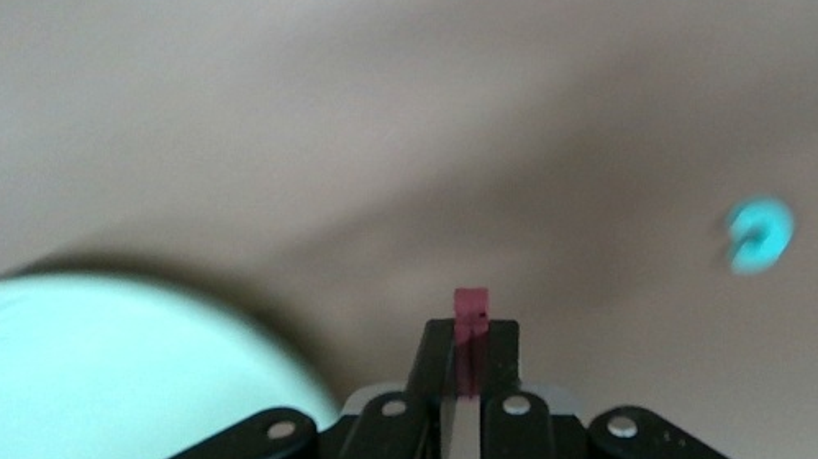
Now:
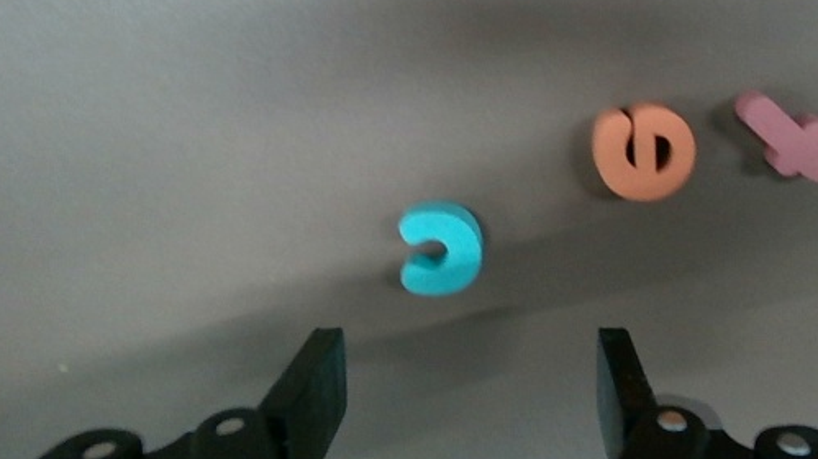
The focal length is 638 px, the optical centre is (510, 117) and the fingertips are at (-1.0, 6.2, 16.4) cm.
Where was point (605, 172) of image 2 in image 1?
out of view
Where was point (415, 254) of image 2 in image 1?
[738, 237]
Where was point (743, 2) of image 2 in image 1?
out of view
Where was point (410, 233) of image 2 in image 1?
[741, 222]
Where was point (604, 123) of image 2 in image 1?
out of view
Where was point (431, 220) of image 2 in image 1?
[753, 210]
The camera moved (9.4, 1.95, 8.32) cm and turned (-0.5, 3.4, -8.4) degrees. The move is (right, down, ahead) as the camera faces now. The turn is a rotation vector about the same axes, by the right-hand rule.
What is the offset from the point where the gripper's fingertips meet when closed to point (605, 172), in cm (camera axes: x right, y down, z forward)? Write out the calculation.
Same point in image 1: out of view, so can't triangulate
Depth ≈ 16.4 cm
Right of the camera = (x - centre x) · depth / focal length = (605 - 510) · 16.4 / 638 = 2.4 cm
Down from the camera = (y - centre y) · depth / focal length = (172 - 117) · 16.4 / 638 = 1.4 cm
Offset = (right, down, depth) - fingertips = (2.4, 1.4, 16.4) - (-1.0, 6.2, 16.4) = (3.4, -4.8, 0.0) cm
Between the fingers? no
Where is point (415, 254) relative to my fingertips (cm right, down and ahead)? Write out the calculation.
Same point in image 1: (738, 237)
Lens distortion: small
Without the rotation = (738, 237) rotated by (0.5, -3.4, 8.4) degrees = (677, 258)
Disparity in x = 677 - 415 = 262 px
Pixels from centre = 677 - 510 = 167 px
Depth = (focal length · move right - pixels from centre · move ahead) / disparity = (638 · 9.4 - 167 · 8.32) / 262 = (5997.2 - 1389.44) / 262 = 4607.76 / 262 = 17.6 cm
Right of the camera = (x - centre x) · depth / focal length = (415 - 510) · 17.6 / 638 = -2.6 cm
Down from the camera = (y - centre y) · depth / focal length = (254 - 117) · 17.6 / 638 = 3.8 cm
Offset = (right, down, depth) - fingertips = (-2.6, 3.8, 17.6) - (-1.0, 6.2, 16.4) = (-1.6, -2.4, 1.2) cm
Between the fingers? no
